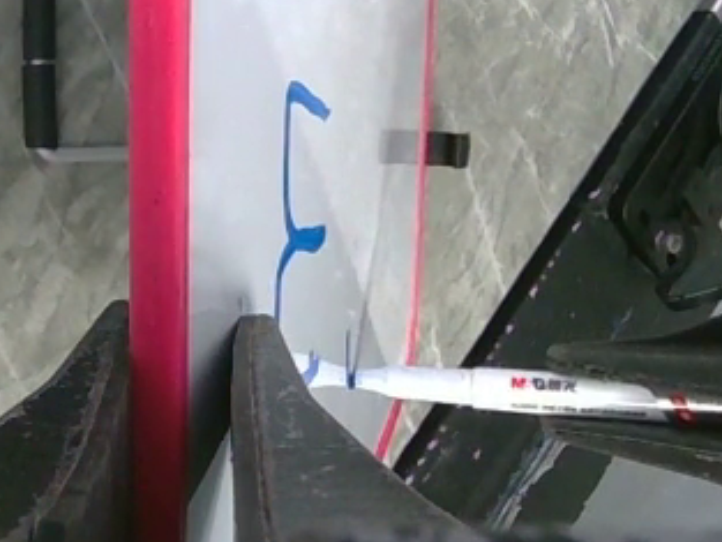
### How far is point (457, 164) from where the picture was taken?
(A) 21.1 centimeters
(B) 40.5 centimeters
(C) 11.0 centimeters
(B)

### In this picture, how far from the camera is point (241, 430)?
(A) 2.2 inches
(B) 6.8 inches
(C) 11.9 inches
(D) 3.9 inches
(D)

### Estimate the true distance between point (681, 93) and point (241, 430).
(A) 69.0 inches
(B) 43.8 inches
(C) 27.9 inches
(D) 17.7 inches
(D)

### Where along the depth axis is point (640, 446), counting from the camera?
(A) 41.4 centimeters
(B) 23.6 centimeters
(B)

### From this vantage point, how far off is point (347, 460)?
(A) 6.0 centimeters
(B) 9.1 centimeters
(B)

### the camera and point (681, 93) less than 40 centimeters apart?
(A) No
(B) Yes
(A)

